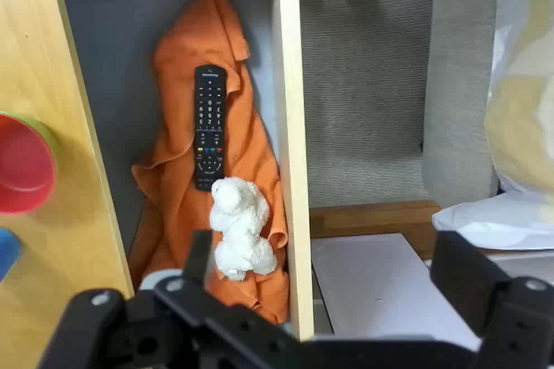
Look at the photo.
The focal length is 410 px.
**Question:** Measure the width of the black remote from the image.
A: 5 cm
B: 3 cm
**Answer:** A

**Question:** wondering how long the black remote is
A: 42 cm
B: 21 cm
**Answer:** B

